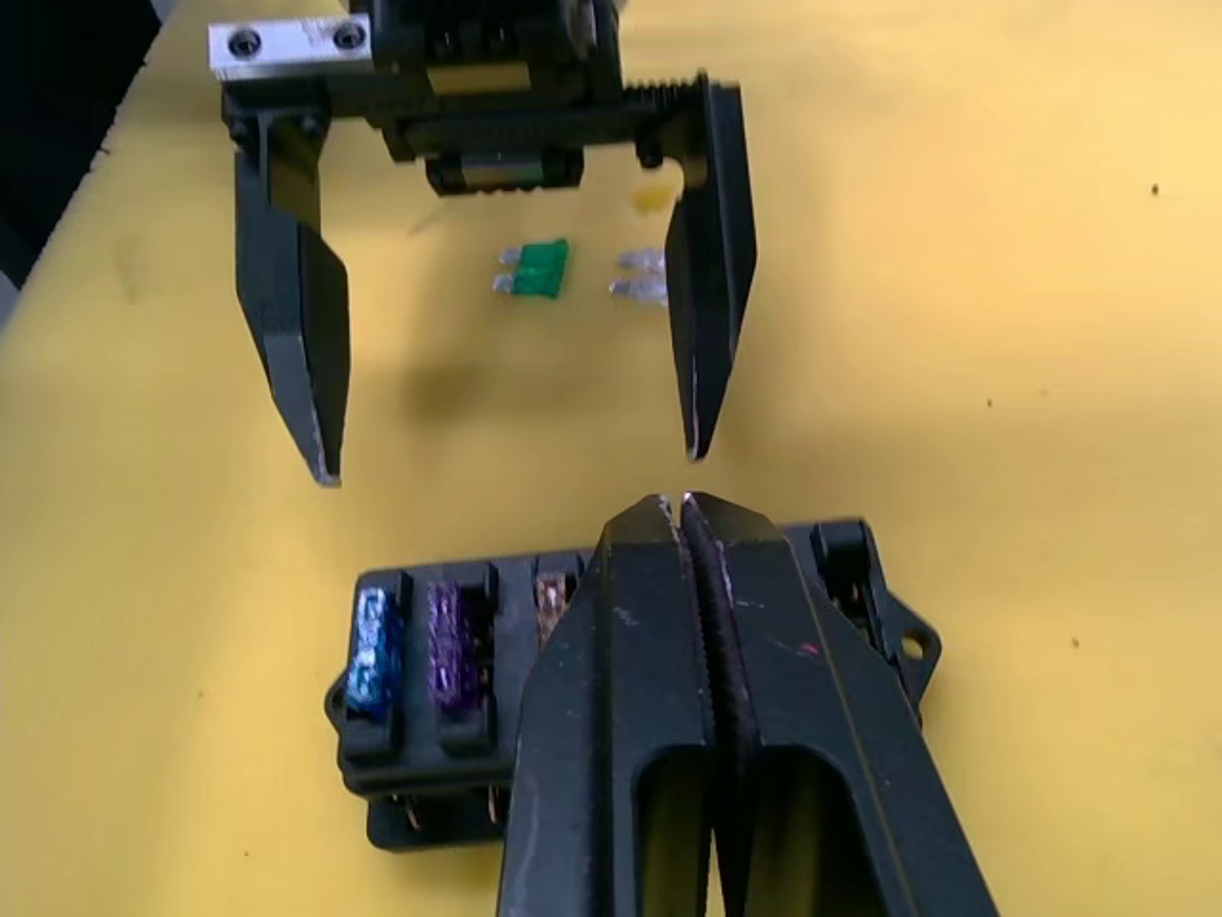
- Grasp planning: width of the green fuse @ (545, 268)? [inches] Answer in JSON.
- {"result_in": 0.7}
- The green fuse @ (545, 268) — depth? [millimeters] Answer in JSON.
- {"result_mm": 196}
